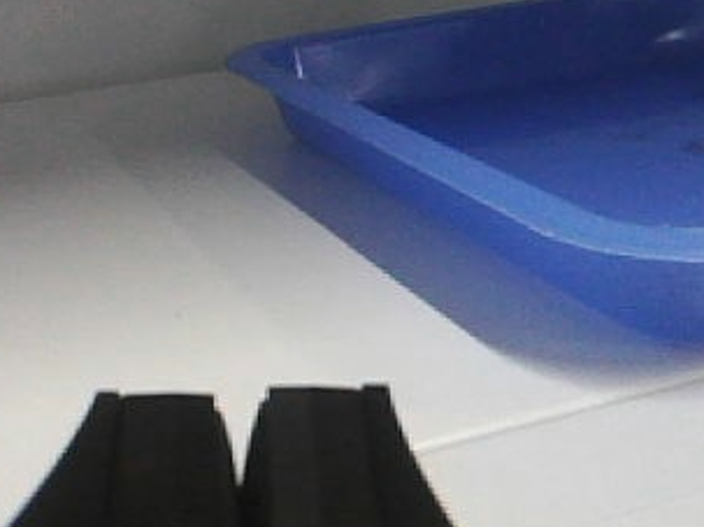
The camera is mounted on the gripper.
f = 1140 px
> Could you tell me how far apart the spot at pixel (410, 210) and the spot at pixel (154, 314) really are?
1: 3.6 inches
2: 14.7 inches
3: 29.8 inches
4: 7.3 inches
1
> Tell me the depth offset from the spot at pixel (417, 384) to the spot at pixel (22, 94).
1: 6.0 inches
2: 11.0 inches
2
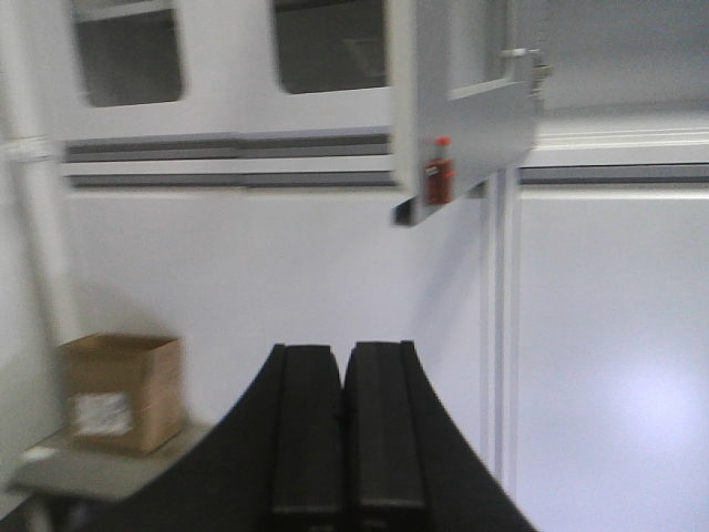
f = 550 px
> Could you tell me how far apart the spot at pixel (479, 121) and the spot at pixel (583, 451) really are?
1: 143.9 inches
2: 23.6 inches
3: 43.1 inches
4: 78.8 inches
2
> Tell me the depth offset from the spot at pixel (172, 510) to the spot at pixel (168, 135).
1: 37.1 inches
2: 25.1 inches
1
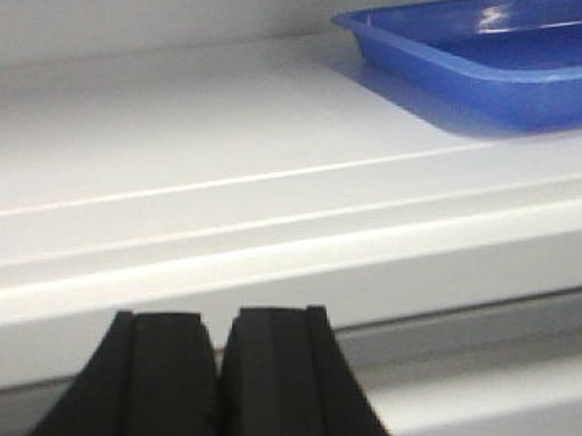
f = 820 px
> Could you tell me how far apart the spot at pixel (407, 194) and the spot at pixel (100, 83) really are?
1: 23.1 inches
2: 43.5 inches
3: 6.5 inches
4: 12.3 inches
4
> Tell me the depth offset from the spot at pixel (60, 299) to the spot at pixel (410, 88).
1: 4.7 inches
2: 16.2 inches
3: 8.7 inches
4: 2.5 inches
3
